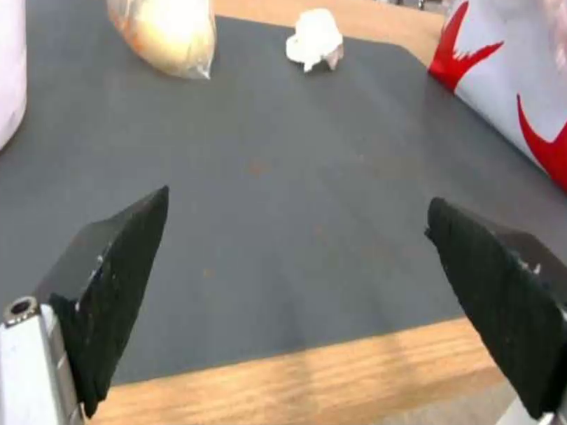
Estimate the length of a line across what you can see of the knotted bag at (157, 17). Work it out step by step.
Real size ≈ 9.4 cm
Opposite edges: (109, 17), (214, 17)
Size in the image = 214 − 109 = 105 px
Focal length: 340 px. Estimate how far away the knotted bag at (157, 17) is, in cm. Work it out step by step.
Distance = focal length × real size / size in the image = 340 × 9.4 / 105 = 30.4 cm
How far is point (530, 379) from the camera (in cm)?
8.4
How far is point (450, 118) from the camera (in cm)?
40.1
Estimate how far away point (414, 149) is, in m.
0.329
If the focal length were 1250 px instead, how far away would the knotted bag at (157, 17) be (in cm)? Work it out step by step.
Distance = focal length × real size / size in the image = 1250 × 9.4 / 105 = 111.9 cm
